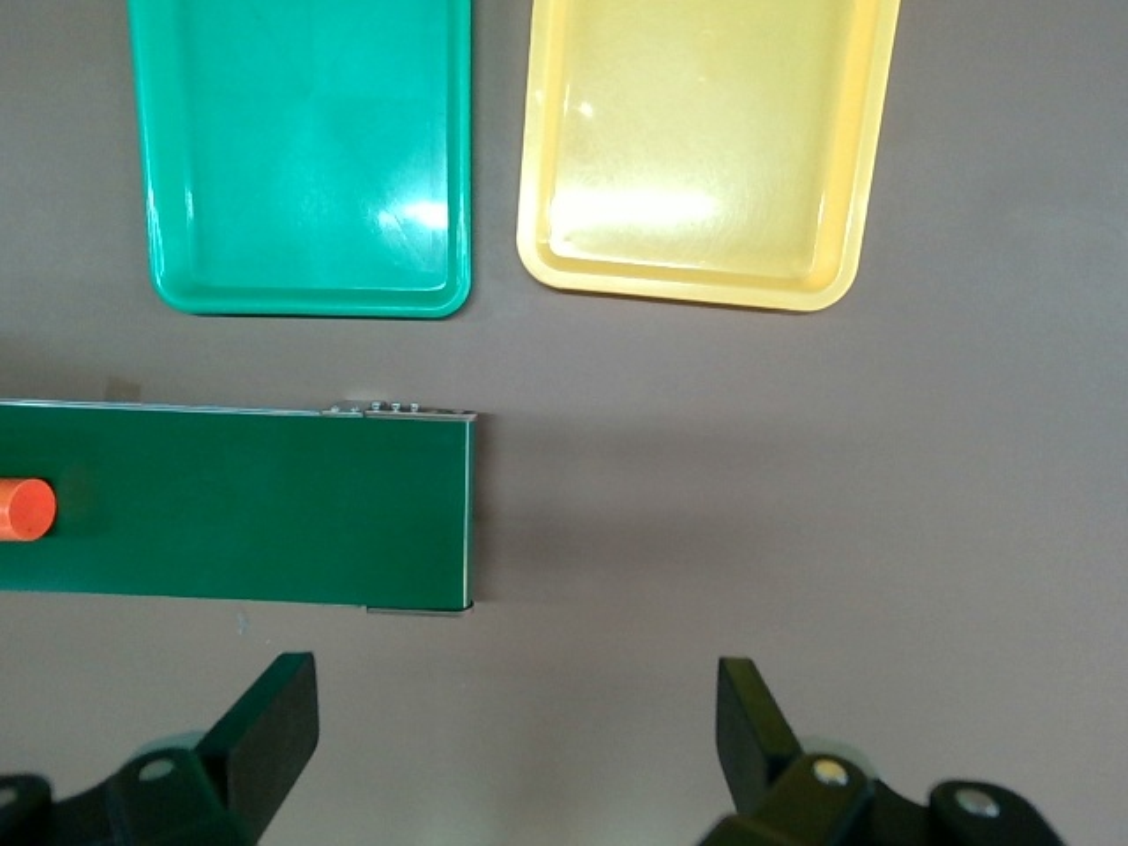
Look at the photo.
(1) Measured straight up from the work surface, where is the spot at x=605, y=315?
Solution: 0 mm
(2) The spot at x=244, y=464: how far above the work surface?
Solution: 70 mm
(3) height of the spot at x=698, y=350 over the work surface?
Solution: 0 mm
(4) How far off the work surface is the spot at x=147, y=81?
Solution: 16 mm
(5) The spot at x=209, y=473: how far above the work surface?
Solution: 70 mm
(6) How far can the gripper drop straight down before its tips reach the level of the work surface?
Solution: 414 mm
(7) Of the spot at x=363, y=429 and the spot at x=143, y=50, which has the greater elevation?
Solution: the spot at x=363, y=429
